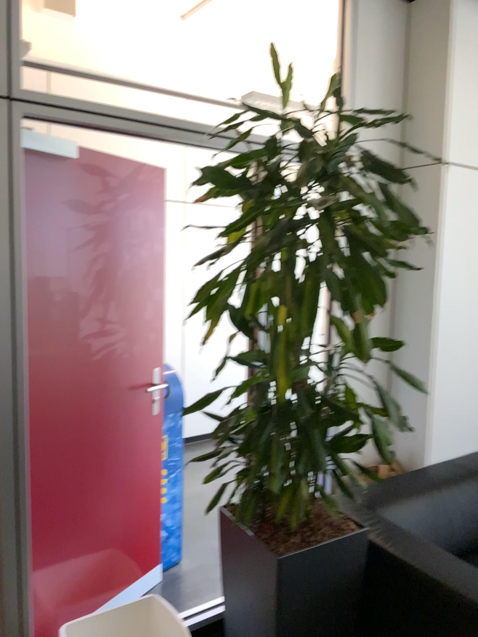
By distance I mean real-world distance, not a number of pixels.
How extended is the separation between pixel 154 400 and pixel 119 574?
822 mm

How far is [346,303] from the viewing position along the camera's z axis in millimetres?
1756

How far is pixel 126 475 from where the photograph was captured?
2.52m

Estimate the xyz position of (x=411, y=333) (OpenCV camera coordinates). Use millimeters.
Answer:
(883, 112, 2721)

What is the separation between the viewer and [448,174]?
2.64 m

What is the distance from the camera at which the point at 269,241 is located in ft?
5.49

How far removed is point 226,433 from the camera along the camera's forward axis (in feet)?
5.81

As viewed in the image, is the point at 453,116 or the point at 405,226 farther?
the point at 453,116

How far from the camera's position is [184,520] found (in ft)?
11.2

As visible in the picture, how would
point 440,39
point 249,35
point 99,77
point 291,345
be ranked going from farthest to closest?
point 249,35 → point 99,77 → point 440,39 → point 291,345

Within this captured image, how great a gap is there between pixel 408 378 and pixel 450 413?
0.34m

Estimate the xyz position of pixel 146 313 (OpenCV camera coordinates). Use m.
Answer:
(-0.44, 0.01, 2.58)

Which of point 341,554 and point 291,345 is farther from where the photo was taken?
point 341,554

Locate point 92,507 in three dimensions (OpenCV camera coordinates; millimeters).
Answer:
(-640, 861, 2336)

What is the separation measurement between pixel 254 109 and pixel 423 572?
1628mm

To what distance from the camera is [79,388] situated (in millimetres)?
2232

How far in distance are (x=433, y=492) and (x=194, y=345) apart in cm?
263

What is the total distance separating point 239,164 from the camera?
5.68ft

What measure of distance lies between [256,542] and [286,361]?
2.07 feet

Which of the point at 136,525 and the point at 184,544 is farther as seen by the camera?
the point at 184,544

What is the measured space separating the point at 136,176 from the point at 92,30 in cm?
222

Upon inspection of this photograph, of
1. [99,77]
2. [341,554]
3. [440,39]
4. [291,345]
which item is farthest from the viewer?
[99,77]

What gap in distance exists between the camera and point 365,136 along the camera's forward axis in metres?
2.58
